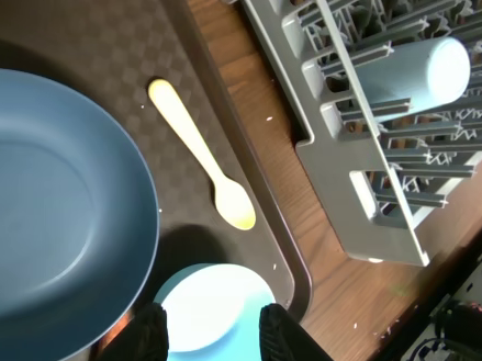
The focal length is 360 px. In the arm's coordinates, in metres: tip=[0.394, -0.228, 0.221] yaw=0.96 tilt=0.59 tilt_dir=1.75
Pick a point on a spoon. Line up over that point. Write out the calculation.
Spoon: pixel (232, 200)
Going straight down, the gripper lands at: (95, 222)
Gap right in the image ≈ 0.125 m
Gap up in the image ≈ 0.017 m
Image right, in the arm's axes = (cos(yaw), sin(yaw)) = (cos(0.96), sin(0.96)) = (0.574, 0.819)
Image up, in the arm's axes = (-sin(yaw), cos(yaw)) = (-0.819, 0.574)
Move = gap right · image right + gap up · image up = 0.125 · (0.574, 0.819) + 0.017 · (-0.819, 0.574) = (0.058, 0.112) m
New position = tip + move = (0.394, -0.228) + (0.058, 0.112) = (0.452, -0.116) m
Distance to move = √(0.058² + 0.112²) = 0.126 m
Lined up before moving (within 0.02 m)? 0.126 ≥ 0.02, so no
